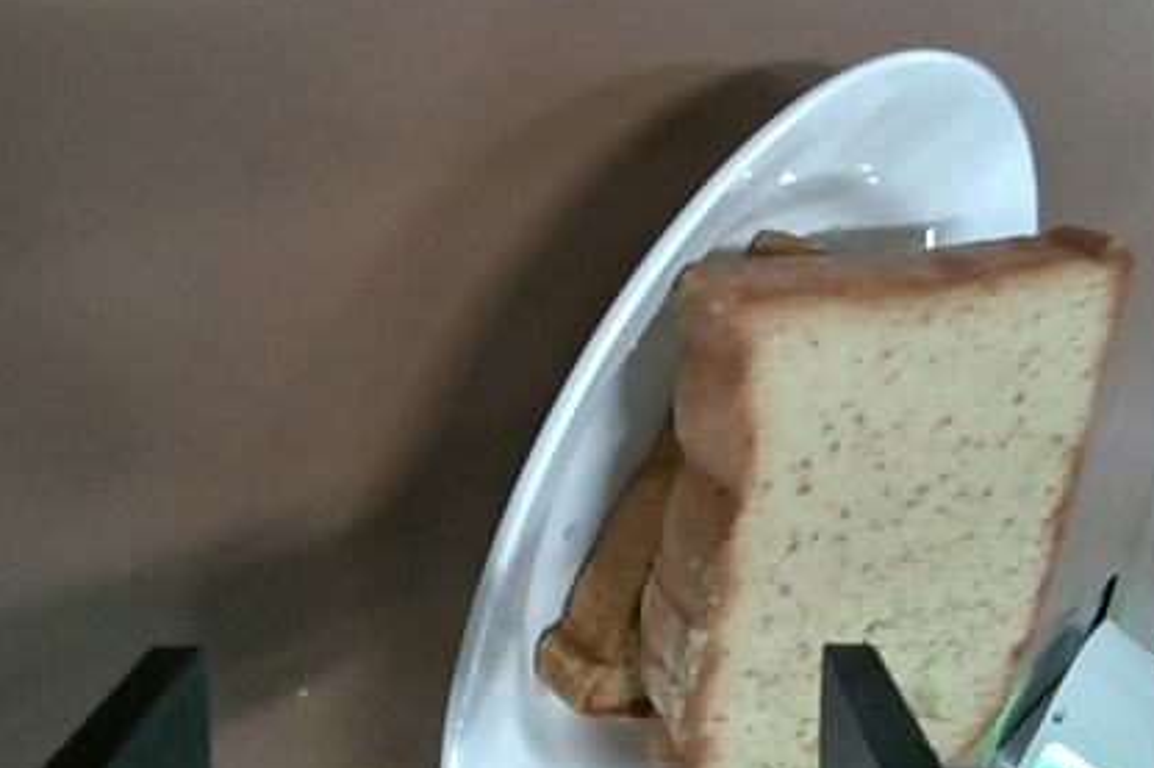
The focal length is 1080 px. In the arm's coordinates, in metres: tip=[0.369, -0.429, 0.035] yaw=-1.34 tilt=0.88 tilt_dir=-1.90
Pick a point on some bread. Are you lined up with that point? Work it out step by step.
Bread: pixel (880, 417)
Going straight down, the gripper lands at: (475, 638)
Gap right in the image ≈ 0.083 m
Gap up in the image ≈ 0.009 m
Image right, in the arm's axes = (cos(yaw), sin(yaw)) = (cos(-1.34), sin(-1.34)) = (0.229, -0.973)
Image up, in the arm's axes = (-sin(yaw), cos(yaw)) = (0.973, 0.229)
Move = gap right × image right + gap up × image up = 0.083 × (0.229, -0.973) + 0.009 × (0.973, 0.229) = (0.028, -0.079) m
Goal = tip + move = (0.369, -0.429) + (0.028, -0.079) = (0.397, -0.508) m
Length of the move = √(0.028² + (-0.079)²) = 0.084 m
Lined up (within 0.02 m)? 0.084 ≥ 0.02, so no
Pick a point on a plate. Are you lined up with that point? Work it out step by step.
Plate: pixel (902, 148)
Going straight down, the gripper lands at: (475, 638)
Gap right in the image ≈ 0.140 m
Gap up in the image ≈ 0.037 m
Image right, in the arm's axes = (cos(yaw), sin(yaw)) = (cos(-1.34), sin(-1.34)) = (0.229, -0.973)
Image up, in the arm's axes = (-sin(yaw), cos(yaw)) = (0.973, 0.229)
Move = gap right × image right + gap up × image up = 0.140 × (0.229, -0.973) + 0.037 × (0.973, 0.229) = (0.068, -0.128) m
Goal = tip + move = (0.369, -0.429) + (0.068, -0.128) = (0.437, -0.557) m
Length of the move = √(0.068² + (-0.128)²) = 0.145 m
Lined up (within 0.02 m)? 0.145 ≥ 0.02, so no
